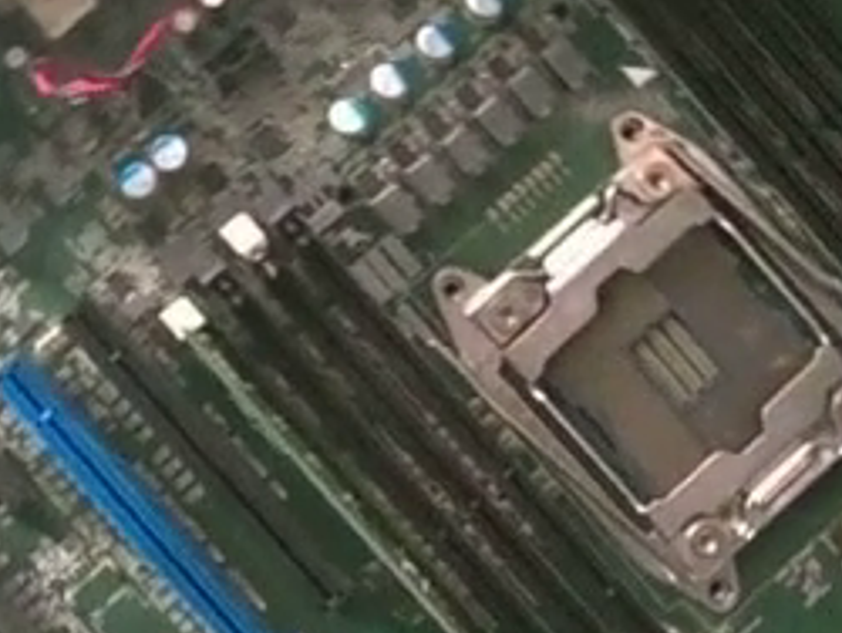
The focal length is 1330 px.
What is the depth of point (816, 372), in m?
0.31
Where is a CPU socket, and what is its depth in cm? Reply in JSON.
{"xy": [692, 368], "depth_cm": 31.4}
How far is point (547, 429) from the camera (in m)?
0.31
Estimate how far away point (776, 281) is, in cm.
30.9
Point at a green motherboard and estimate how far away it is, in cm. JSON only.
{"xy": [527, 8], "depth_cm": 31.5}
